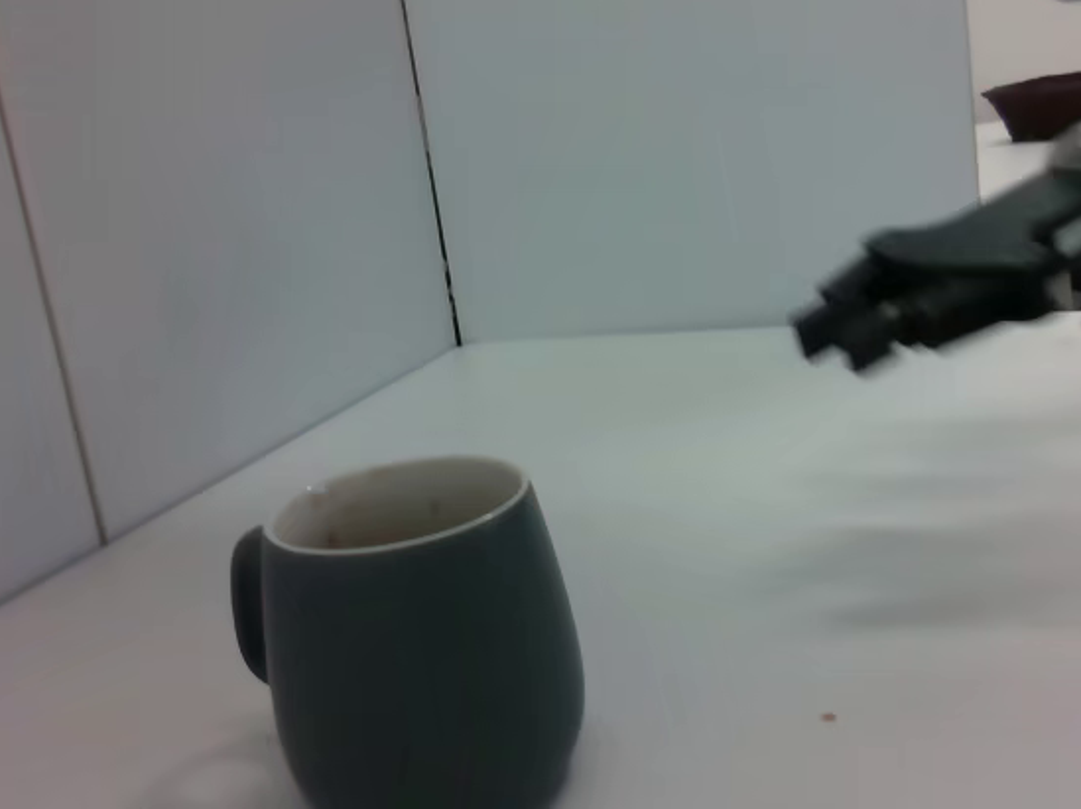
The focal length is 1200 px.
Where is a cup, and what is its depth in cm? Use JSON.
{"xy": [406, 626], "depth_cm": 31.7}
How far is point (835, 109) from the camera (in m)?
0.828
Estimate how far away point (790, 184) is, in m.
0.852
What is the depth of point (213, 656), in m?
0.478
